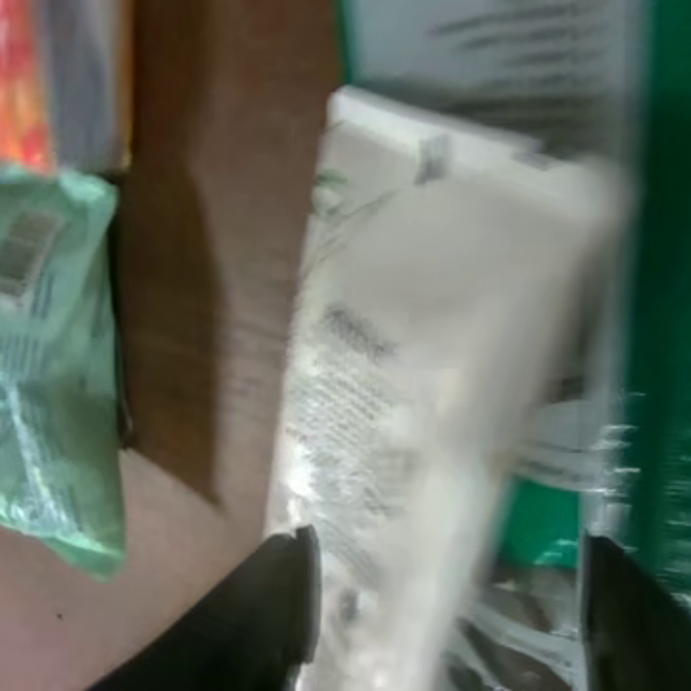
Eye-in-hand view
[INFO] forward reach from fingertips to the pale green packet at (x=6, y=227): 9.4 cm.
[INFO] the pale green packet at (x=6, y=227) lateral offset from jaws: Left: 11.7 cm.
